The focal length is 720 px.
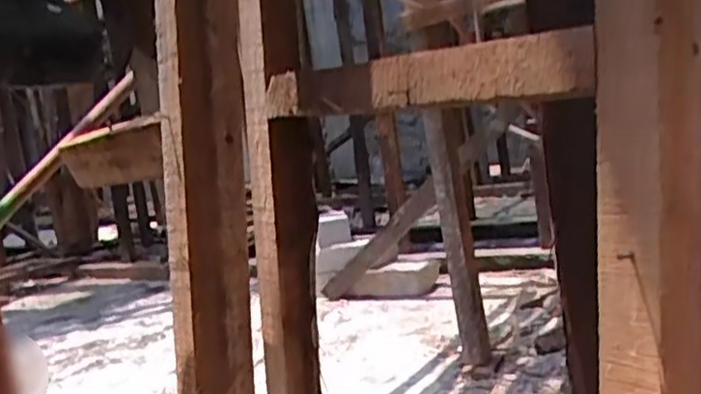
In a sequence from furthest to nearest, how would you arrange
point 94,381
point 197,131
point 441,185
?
point 94,381 → point 441,185 → point 197,131

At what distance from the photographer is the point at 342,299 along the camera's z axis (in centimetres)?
246.0

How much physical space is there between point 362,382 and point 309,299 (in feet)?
3.799

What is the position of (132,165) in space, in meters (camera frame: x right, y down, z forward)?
(-0.219, -0.032, 0.725)

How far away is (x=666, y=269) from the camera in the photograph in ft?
1.213

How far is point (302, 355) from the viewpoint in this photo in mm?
674

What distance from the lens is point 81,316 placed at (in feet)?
8.947

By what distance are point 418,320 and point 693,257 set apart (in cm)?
188.8

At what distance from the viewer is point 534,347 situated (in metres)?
1.778

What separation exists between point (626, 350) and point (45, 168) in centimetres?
75.4

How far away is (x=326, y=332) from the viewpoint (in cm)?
224.0

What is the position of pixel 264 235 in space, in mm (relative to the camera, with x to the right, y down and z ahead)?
(-81, 36, 673)

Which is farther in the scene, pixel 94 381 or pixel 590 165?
pixel 94 381

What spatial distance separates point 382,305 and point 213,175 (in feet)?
6.130

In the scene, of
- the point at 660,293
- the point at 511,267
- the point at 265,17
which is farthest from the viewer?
the point at 511,267

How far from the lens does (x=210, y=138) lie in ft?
1.905

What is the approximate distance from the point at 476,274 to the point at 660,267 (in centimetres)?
213.9

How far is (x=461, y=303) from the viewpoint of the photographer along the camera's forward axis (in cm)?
172.1

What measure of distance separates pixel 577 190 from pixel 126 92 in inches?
28.08

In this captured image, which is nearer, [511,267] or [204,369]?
[204,369]

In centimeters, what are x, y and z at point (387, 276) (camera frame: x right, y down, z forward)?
(13.3, 28.5, 257.4)

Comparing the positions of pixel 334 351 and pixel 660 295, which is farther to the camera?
pixel 334 351

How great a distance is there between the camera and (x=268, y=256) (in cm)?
66.9
